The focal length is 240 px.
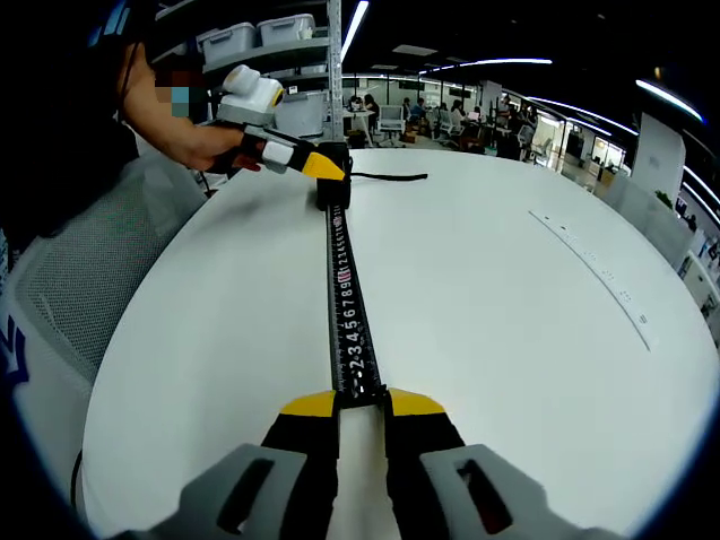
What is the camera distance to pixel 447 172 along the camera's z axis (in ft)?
1.485

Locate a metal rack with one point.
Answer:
[334, 67]

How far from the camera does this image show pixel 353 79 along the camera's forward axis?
4.564m

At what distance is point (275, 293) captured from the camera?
19.0cm

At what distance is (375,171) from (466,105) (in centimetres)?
638.7

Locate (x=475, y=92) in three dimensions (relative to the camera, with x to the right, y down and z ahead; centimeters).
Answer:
(295.2, -468.1, 439.9)

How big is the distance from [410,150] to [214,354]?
2.247 feet

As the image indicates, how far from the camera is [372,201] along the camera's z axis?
0.324m

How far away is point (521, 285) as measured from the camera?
0.187m

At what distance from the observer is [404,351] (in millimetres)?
146

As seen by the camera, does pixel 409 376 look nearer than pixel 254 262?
Yes

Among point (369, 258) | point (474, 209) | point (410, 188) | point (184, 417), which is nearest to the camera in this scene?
point (184, 417)

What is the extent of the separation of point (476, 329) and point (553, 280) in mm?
127

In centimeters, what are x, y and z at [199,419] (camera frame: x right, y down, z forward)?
(-10.2, 9.3, 10.3)

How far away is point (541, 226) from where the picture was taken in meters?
0.281

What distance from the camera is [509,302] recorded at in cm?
17.3

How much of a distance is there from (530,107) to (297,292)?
6436 mm

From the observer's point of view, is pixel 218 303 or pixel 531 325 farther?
pixel 218 303
